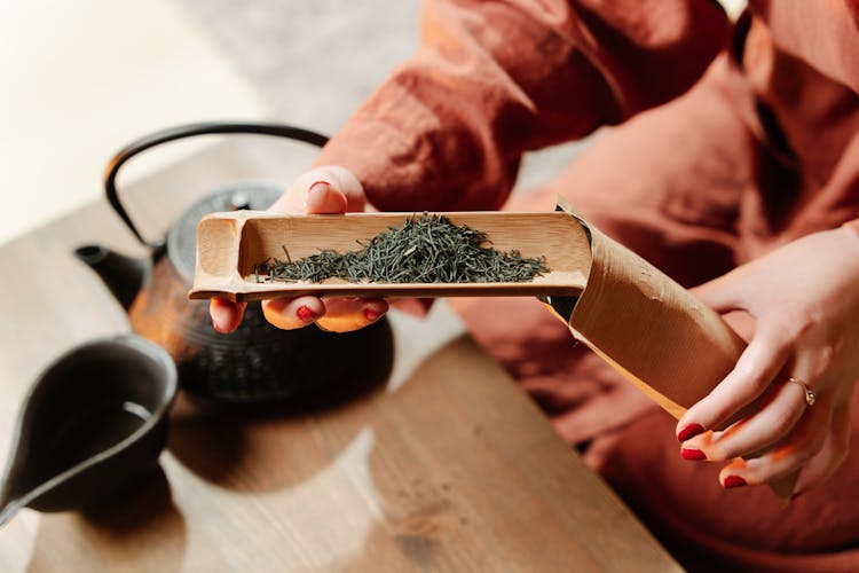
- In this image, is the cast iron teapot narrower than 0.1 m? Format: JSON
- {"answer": false}
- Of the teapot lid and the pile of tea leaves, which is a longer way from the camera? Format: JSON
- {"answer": "teapot lid"}
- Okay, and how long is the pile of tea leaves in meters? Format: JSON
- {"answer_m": 0.140}
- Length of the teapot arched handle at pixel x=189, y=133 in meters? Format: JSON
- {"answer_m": 0.122}
